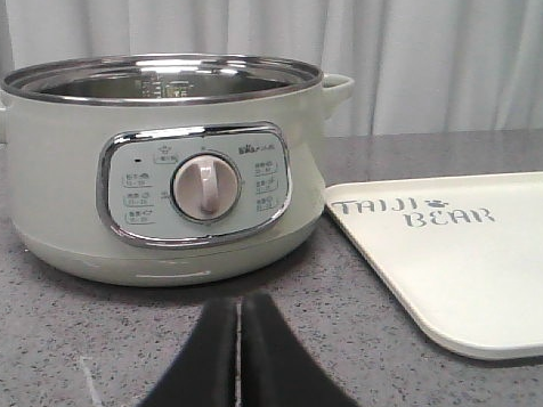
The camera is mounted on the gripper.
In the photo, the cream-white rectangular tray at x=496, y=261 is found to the right of the gripper.
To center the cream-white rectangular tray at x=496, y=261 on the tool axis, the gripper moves 19.4 centimetres right and 12.8 centimetres down.
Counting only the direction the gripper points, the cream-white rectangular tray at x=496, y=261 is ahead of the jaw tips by 26.1 centimetres.
